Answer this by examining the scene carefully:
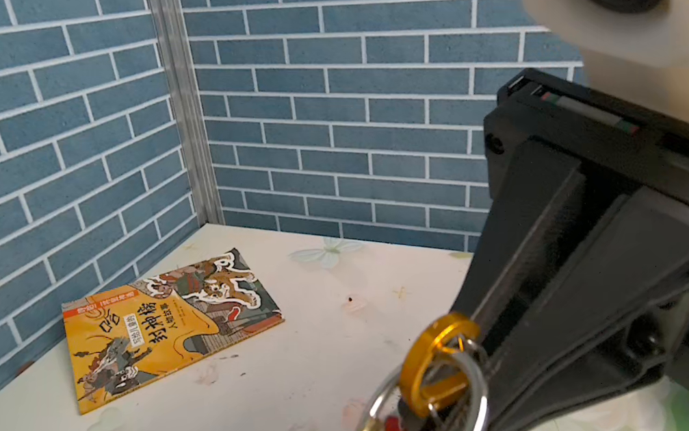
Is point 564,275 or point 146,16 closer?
point 564,275

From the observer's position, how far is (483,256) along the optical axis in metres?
0.128

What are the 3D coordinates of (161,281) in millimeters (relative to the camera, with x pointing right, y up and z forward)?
(-246, -83, 646)

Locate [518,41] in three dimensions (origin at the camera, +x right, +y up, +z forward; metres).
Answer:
(0.230, 0.213, 0.585)

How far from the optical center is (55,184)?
0.604m

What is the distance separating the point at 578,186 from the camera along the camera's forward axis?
119 millimetres

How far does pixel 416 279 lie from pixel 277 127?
1.081 feet

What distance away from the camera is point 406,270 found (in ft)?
2.172

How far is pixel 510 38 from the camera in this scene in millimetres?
588

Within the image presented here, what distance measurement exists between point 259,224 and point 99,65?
1.146 ft

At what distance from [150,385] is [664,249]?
522 mm

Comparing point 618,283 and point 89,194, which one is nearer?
point 618,283

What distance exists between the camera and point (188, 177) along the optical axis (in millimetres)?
836

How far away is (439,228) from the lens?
73.8cm

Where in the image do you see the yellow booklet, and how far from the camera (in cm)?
[171,329], 57.1 cm

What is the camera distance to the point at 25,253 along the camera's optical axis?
57.7cm

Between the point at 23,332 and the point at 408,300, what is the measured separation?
470 mm

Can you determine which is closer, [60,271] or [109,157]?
[60,271]
